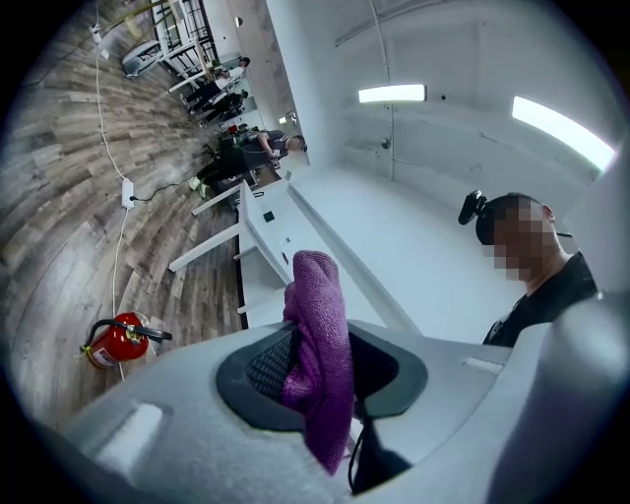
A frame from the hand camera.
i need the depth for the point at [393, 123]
~1746 millimeters
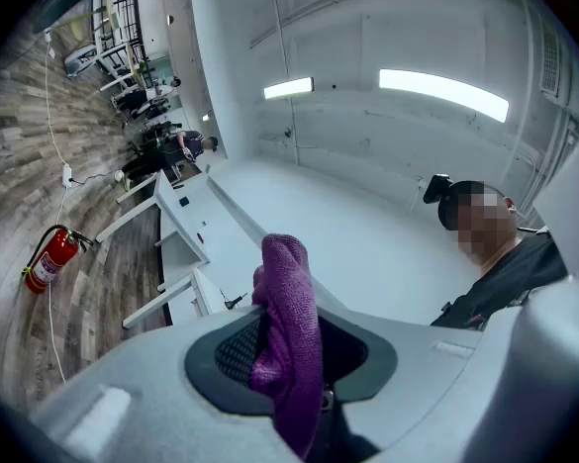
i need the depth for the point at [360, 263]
~1250 millimeters
